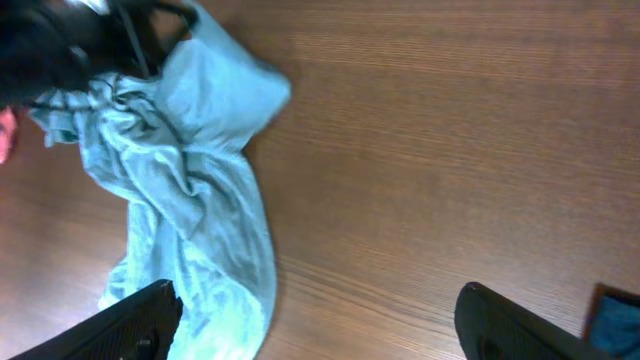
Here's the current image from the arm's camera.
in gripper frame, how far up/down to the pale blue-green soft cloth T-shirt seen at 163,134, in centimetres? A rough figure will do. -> Down: 5 centimetres.
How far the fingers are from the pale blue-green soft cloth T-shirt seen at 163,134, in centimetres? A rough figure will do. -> ~41 centimetres.
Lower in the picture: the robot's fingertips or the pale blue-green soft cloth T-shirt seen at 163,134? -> The robot's fingertips.
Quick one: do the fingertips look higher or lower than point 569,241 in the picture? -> Lower.
